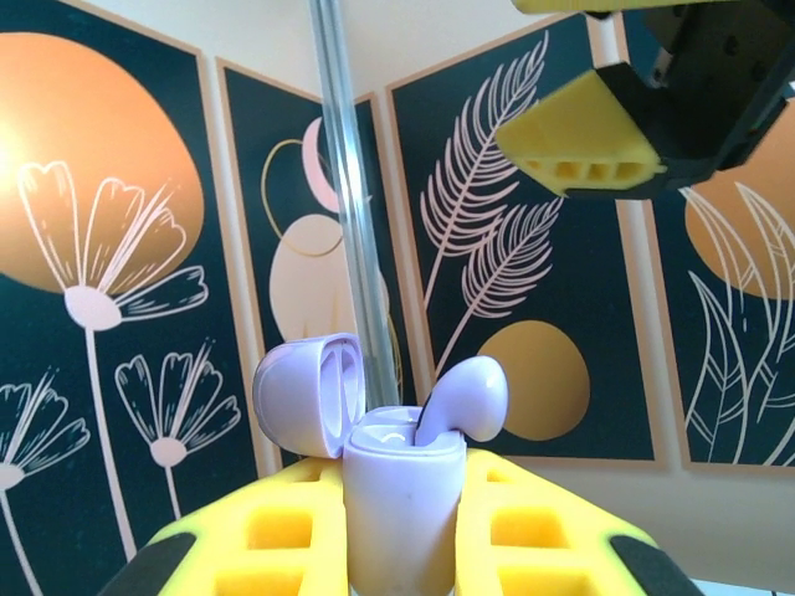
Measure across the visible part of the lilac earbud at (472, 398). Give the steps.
True size ~ 1.3 cm
Edge pixels: (427, 403), (507, 396)
Apparent size = sqrt((507 - 427)**2 + (403 - 396)**2) = 80 px
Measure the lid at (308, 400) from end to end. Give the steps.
True size ~ 1.9 cm
Edge pixels: (306, 339), (311, 456)
Apparent size = sqrt((311 - 306)**2 + (456 - 339)**2) = 117 px
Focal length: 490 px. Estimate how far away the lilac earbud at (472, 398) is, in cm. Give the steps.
Depth = focal length * true size / apparent size = 490 * 1.3 / 80 = 8.0 cm
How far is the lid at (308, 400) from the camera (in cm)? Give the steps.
Depth = focal length * true size / apparent size = 490 * 1.9 / 117 = 8.0 cm
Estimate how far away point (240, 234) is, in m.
0.654
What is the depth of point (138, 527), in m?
0.493
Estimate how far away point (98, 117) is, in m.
0.511
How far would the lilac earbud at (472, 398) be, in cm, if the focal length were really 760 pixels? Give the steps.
Depth = focal length * true size / apparent size = 760 * 1.3 / 80 = 12.3 cm
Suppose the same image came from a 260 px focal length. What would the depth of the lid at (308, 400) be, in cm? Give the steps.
Depth = focal length * true size / apparent size = 260 * 1.9 / 117 = 4.2 cm
